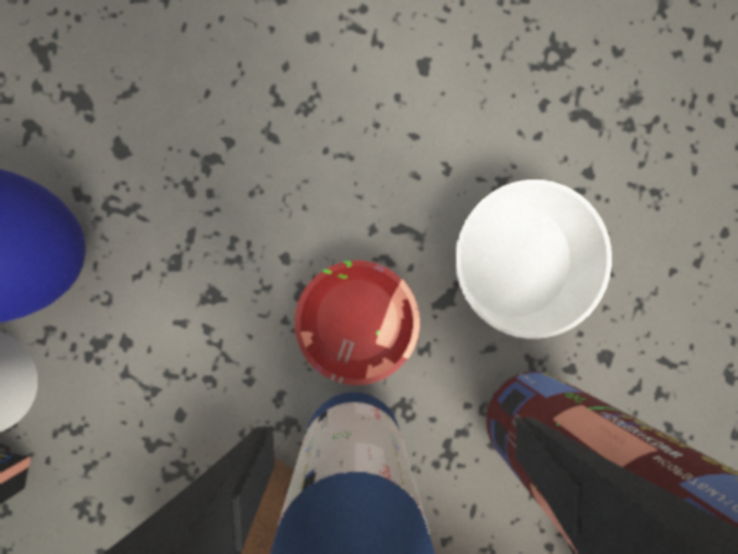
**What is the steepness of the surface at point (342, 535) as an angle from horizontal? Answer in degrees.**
63 deg

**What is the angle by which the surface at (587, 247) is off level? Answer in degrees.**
71 deg

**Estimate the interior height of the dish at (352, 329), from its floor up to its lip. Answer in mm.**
11 millimeters

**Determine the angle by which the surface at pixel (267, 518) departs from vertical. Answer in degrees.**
0 deg

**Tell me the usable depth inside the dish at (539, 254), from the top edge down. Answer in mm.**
19 millimeters

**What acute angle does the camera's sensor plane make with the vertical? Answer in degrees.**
87 deg

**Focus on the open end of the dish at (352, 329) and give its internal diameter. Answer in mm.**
57 millimeters

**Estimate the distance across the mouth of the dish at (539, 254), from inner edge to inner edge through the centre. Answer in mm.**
72 millimeters

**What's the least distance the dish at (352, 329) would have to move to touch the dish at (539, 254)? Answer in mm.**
23 millimeters

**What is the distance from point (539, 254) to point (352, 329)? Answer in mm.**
108 millimeters

